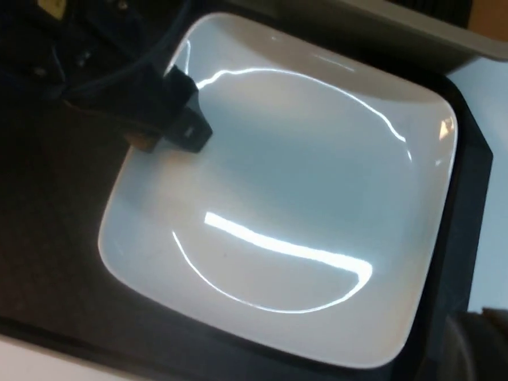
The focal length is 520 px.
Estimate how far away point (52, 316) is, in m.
0.36
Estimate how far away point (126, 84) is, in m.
0.29
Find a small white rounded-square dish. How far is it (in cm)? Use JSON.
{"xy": [269, 231], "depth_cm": 40.3}
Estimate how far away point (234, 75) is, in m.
0.43
